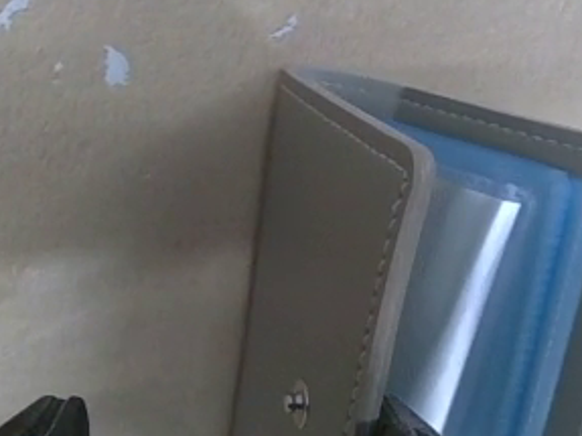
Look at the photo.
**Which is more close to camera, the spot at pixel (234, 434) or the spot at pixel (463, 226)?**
the spot at pixel (463, 226)

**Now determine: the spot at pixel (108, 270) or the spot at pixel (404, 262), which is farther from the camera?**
the spot at pixel (108, 270)

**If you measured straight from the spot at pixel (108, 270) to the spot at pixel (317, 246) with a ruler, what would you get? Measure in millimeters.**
around 48 mm

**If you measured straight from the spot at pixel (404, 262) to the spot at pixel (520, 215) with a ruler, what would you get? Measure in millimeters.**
around 31 mm

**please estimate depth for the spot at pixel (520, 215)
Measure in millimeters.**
around 150 mm

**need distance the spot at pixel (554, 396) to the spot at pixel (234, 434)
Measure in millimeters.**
around 78 mm

